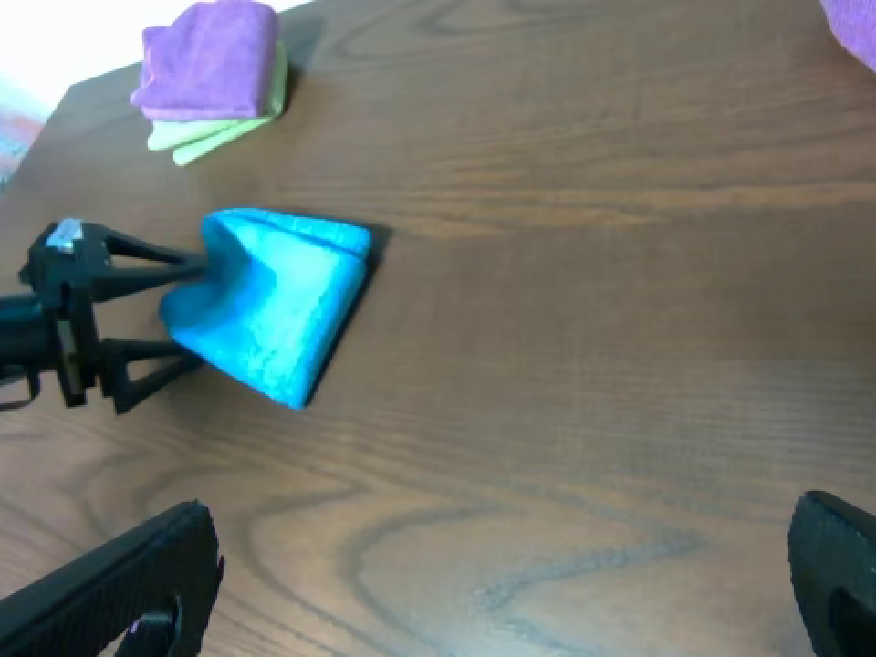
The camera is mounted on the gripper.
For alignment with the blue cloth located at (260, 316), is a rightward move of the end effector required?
No.
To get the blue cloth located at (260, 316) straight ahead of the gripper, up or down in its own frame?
Down.
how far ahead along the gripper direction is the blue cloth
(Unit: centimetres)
32.7 cm.
